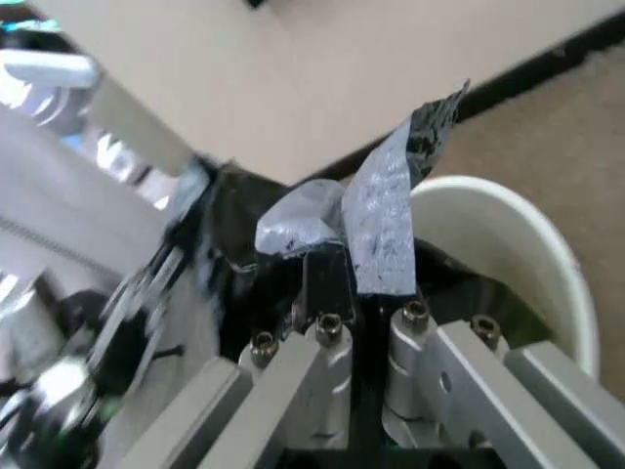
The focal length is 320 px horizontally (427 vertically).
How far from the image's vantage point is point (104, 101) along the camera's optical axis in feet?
3.30

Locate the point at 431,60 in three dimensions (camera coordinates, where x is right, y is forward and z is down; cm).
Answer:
(23.5, 59.5, -24.9)

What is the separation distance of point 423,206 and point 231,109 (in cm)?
52.0

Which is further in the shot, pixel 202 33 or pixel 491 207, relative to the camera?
pixel 202 33

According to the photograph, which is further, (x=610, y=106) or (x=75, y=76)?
(x=75, y=76)

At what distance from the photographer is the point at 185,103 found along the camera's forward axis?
74.5 cm

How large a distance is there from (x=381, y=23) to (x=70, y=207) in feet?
3.72

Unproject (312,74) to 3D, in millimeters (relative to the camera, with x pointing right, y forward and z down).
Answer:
(12, 649, -247)

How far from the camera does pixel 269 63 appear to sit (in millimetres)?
641

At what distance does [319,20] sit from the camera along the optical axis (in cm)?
56.8

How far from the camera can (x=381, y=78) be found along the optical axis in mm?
637

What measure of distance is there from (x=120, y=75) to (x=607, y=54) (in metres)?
0.95

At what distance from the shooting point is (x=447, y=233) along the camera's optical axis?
15.43 inches

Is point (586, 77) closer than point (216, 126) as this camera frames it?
Yes

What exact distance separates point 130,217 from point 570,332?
1383mm

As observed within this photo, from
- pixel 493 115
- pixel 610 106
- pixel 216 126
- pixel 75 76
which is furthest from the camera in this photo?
pixel 75 76

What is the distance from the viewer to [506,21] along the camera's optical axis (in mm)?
527

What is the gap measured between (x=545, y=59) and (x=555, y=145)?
0.12 meters

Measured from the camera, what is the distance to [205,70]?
67.5 cm

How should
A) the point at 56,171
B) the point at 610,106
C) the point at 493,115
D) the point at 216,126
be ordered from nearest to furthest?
the point at 610,106 < the point at 493,115 < the point at 216,126 < the point at 56,171

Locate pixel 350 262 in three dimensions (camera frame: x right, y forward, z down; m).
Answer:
(0.016, 0.118, 0.008)

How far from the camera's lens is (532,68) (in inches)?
22.51

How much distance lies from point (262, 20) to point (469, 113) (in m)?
0.44
